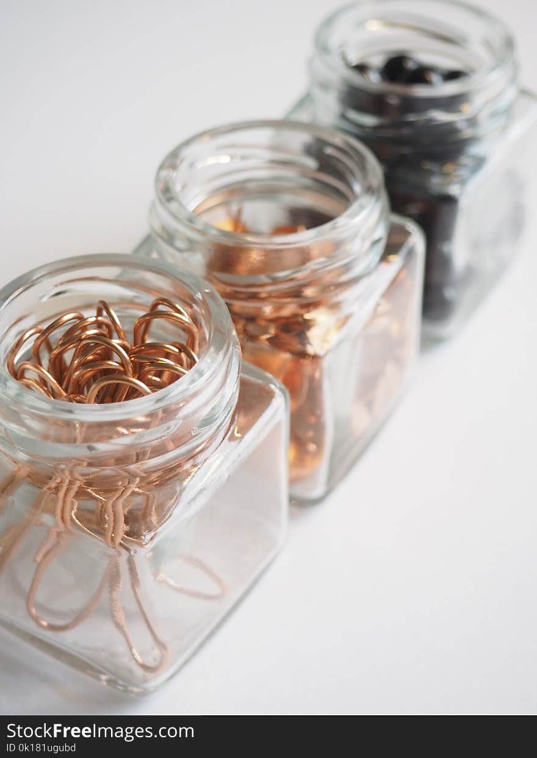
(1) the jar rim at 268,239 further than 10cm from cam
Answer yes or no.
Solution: Yes.
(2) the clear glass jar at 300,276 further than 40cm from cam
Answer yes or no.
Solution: No.
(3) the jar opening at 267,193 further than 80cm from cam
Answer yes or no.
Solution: No.
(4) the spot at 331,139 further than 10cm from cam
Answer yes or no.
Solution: Yes.
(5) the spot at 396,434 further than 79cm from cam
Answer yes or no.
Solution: No.
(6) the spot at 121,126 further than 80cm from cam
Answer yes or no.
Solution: No.
